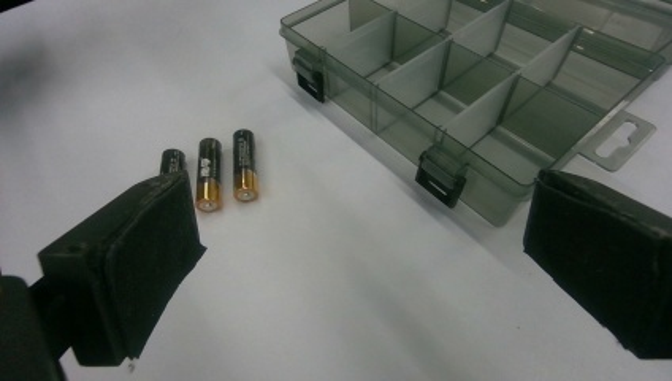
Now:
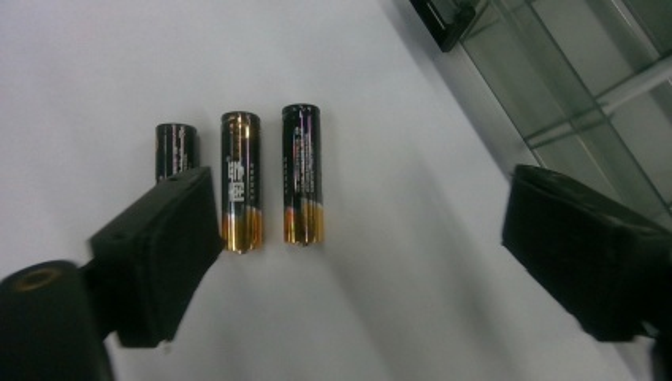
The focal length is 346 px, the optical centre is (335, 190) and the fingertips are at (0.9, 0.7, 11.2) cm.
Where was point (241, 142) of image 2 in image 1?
[209, 150]
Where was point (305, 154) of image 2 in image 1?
[244, 149]
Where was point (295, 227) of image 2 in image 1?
[238, 182]
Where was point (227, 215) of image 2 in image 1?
[199, 184]
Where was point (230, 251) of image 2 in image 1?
[202, 200]
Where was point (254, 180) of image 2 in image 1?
[216, 167]
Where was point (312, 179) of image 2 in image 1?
[248, 159]
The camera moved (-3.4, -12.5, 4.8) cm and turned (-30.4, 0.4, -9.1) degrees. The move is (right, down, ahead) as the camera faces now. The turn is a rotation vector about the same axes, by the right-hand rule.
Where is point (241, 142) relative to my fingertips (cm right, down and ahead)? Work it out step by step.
In image 1: (209, 150)
Lens distortion: small
With the camera's turn undone = (209, 150) rotated by (30.4, -0.4, 9.1) degrees = (200, -99)
Parallax in y = -99 - 142 = -241 px
Pixels from centre = -99 - 190 = -289 px
Depth = (focal length × move down - pixels from centre × move ahead) / parallax = (346 × (-12.5) - (-289) × 4.8) / (-241) = (-4325 - (-1387.2)) / (-241) = -2937.8 / (-241) = 12.2 cm
Right of the camera = (x - centre x) × depth / focal length = (241 - 335) × 12.2 / 346 = -3.3 cm
Down from the camera = (y - centre y) × depth / focal length = (142 - 190) × 12.2 / 346 = -1.7 cm
Offset = (right, down, depth) - fingertips = (-3.3, -1.7, 12.2) - (0.9, 0.7, 11.2) = (-4.2, -2.4, 1.0) cm
If I closed now, would that point be between the fingertips? no
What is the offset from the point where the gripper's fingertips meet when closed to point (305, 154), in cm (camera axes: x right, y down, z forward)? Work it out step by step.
In image 1: (244, 149)
Lens distortion: small
With the camera's turn undone = (244, 149) rotated by (30.4, -0.4, 9.1) degrees = (244, -92)
Parallax in y = -92 - 154 = -246 px
Pixels from centre = -92 - 190 = -282 px
Depth = (focal length × move down - pixels from centre × move ahead) / parallax = (346 × (-12.5) - (-282) × 4.8) / (-246) = (-4325 - (-1353.6)) / (-246) = -2971.4 / (-246) = 12.1 cm
Right of the camera = (x - centre x) × depth / focal length = (305 - 335) × 12.1 / 346 = -1.0 cm
Down from the camera = (y - centre y) × depth / focal length = (154 - 190) × 12.1 / 346 = -1.3 cm
Offset = (right, down, depth) - fingertips = (-1.0, -1.3, 12.1) - (0.9, 0.7, 11.2) = (-1.9, -2.0, 0.9) cm
If I closed now, would that point be between the fingertips? maybe
